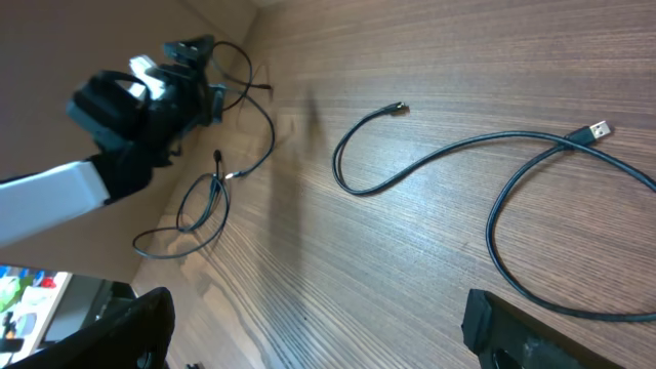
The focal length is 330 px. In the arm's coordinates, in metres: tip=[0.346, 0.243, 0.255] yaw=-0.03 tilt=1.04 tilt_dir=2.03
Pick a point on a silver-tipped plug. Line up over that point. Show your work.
Silver-tipped plug: at (600, 130)
Where the gripper would land: (520, 329)
Offset right in the picture ~ 0.098 m
Offset up in the picture ~ 0.159 m
Picture right, in the arm's axes = (cos(yaw), sin(yaw)) = (cos(-0.03), sin(-0.03)) = (1.000, -0.030)
Picture up, in the arm's axes = (-sin(yaw), cos(yaw)) = (0.030, 1.000)
Move = offset right * picture right + offset up * picture up = 0.098 * (1.000, -0.030) + 0.159 * (0.030, 1.000) = (0.103, 0.156) m
New position = tip + move = (0.346, 0.243) + (0.103, 0.156) = (0.449, 0.399) m
Length of the move = sqrt(0.103**2 + 0.156**2) = 0.187 m
Lined up to begin with (within 0.02 m)? 0.187 >= 0.02, so no
